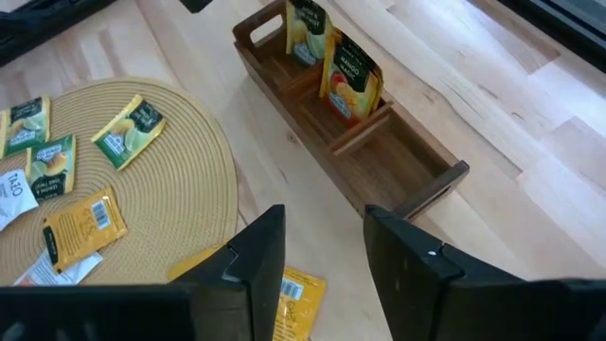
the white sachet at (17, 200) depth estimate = 340 mm
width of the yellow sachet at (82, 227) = 78 mm
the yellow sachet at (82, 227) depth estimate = 312 mm
